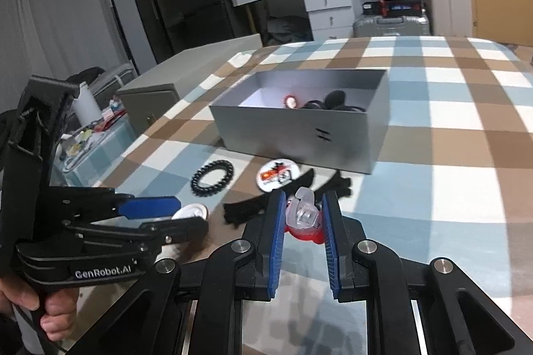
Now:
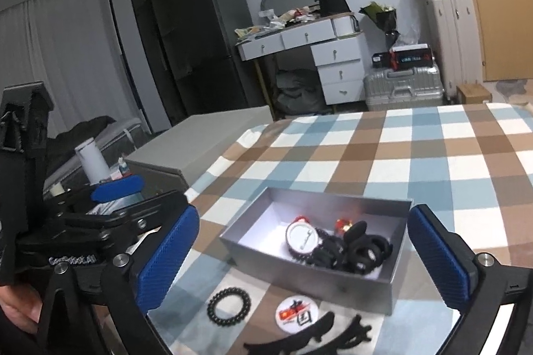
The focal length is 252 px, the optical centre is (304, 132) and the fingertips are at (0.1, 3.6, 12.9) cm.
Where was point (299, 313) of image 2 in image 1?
[280, 173]
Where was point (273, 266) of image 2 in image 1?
[258, 127]
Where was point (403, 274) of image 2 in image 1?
[381, 141]
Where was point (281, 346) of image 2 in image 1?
[261, 204]
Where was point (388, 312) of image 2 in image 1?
[368, 171]
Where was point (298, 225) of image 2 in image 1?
[284, 103]
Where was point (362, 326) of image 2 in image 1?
[342, 178]
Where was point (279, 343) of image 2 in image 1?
[258, 200]
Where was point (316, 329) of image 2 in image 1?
[296, 184]
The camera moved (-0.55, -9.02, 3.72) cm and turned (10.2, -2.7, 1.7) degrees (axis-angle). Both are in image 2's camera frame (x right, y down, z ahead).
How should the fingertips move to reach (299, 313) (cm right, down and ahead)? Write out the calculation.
Same point in image 1: (280, 173)
Lens distortion: too large to triangulate
Depth by eye ≈ 19.3 cm
Right of the camera ≈ -0.5 cm
Down from the camera ≈ 17.1 cm
From the fingertips = (right, down, depth) - fingertips = (-0.5, 17.1, 19.3) - (0.1, 3.6, 12.9) = (-0.6, 13.5, 6.4) cm
Would closing now pinch that exact spot? no
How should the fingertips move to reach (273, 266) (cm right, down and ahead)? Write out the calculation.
Same point in image 1: (258, 127)
Lens distortion: too large to triangulate
Depth by eye ≈ 21.1 cm
Right of the camera ≈ -3.0 cm
Down from the camera ≈ 12.5 cm
From the fingertips = (right, down, depth) - fingertips = (-3.0, 12.5, 21.1) - (0.1, 3.6, 12.9) = (-3.1, 8.9, 8.2) cm
Would closing now pinch that exact spot? no
